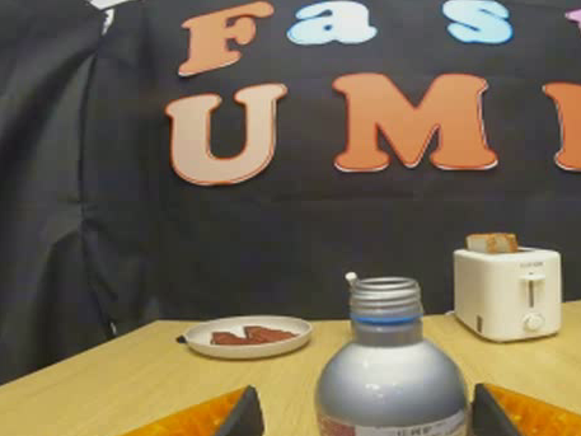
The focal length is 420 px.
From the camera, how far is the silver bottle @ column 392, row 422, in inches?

Approximately 5.2 in.

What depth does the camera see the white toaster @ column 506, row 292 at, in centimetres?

Approximately 49.0 cm.

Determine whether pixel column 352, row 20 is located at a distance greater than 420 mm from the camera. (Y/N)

Y.

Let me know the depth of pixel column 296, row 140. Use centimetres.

Approximately 86.2 cm.

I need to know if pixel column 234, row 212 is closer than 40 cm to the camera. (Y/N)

N.

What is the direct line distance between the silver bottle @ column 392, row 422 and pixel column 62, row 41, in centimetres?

Approximately 117.2 cm.

